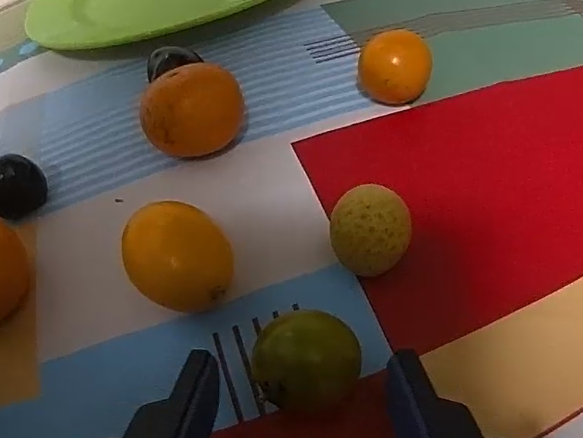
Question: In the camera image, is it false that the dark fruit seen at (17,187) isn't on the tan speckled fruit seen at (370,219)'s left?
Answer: Yes.

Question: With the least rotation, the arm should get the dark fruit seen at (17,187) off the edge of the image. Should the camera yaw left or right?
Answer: Right.

